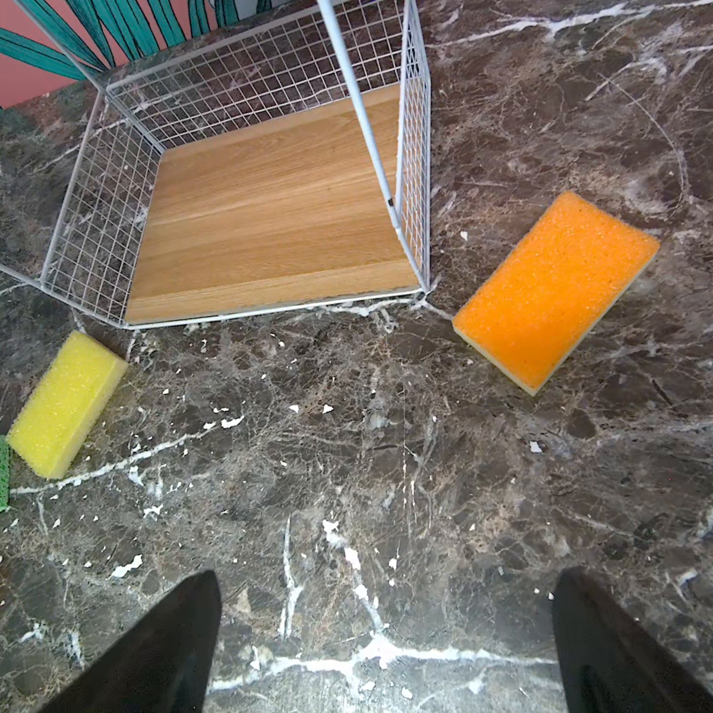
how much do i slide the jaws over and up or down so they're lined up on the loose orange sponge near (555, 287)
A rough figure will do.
116 millimetres right, then 15 millimetres up.

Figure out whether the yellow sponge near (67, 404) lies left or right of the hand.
Left.

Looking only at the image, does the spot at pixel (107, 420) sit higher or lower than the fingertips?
Higher.

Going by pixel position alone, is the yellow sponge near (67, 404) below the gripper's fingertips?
No.

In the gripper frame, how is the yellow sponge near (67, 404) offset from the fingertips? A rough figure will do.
284 millimetres left, then 104 millimetres down, then 254 millimetres forward.

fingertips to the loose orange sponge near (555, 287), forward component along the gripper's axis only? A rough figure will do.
About 191 millimetres.

